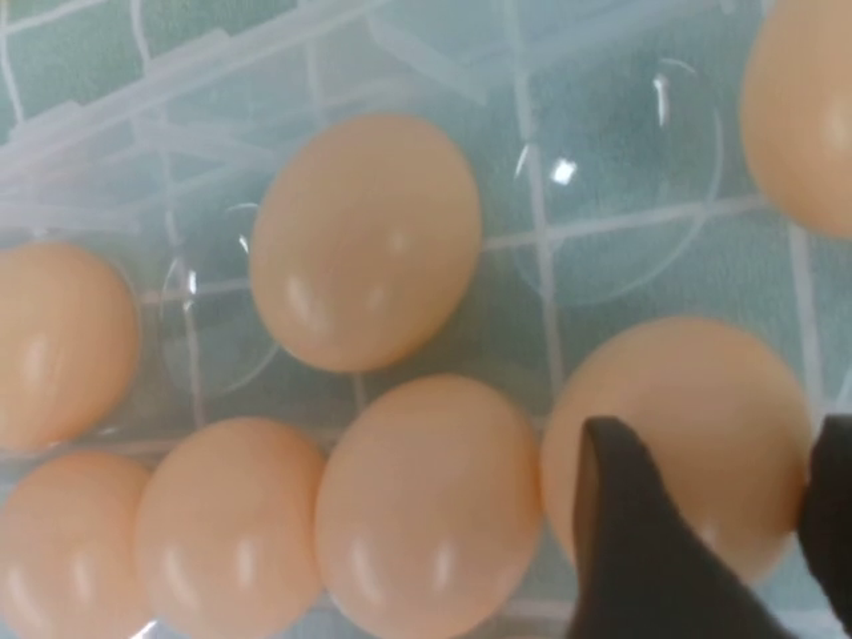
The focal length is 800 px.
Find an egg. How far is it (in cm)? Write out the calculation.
Location: (365, 242)
Edges: (280, 342), (452, 142)
Apparent span = √((452 − 280)² + (342 − 142)²) = 264 px
Real span ≈ 5.1 cm
Depth = focal length × real span / apparent span = 800 × 5.1 / 264 = 15.5 cm
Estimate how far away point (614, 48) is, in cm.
16.1
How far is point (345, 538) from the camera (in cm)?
14.9
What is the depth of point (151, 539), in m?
0.164
